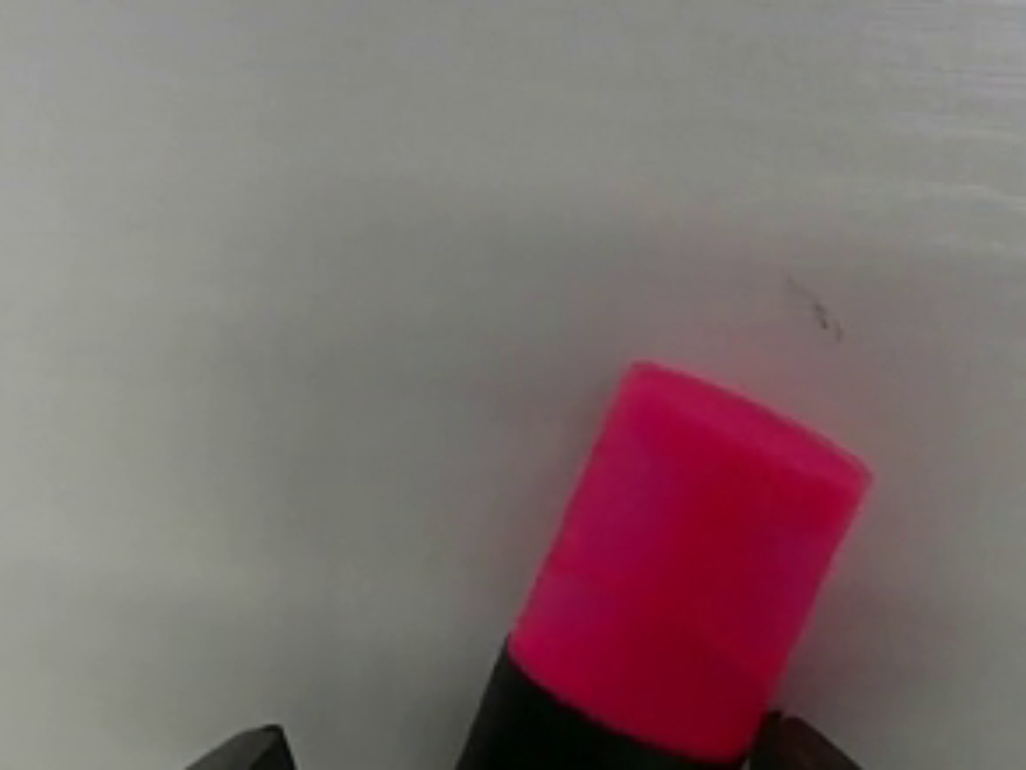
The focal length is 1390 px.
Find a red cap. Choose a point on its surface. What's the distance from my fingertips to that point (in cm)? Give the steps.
Where the fingertips would meet: pixel (521, 756), depth ≈ 14.9 cm
Red cap: pixel (709, 516), depth ≈ 12.7 cm
Forward = object depth - fingertip depth = 12.7 - 14.9 = -2.2 cm
Right of the fingertips ≈ 1.8 cm
Down from the fingertips ≈ -2.5 cm
Distance = √(forward² + right² + down²) = √((-2.2)² + 1.8² + (-2.5)²) = 3.8 cm
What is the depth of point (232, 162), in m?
0.145
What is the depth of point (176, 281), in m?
0.151
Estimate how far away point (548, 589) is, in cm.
13.7
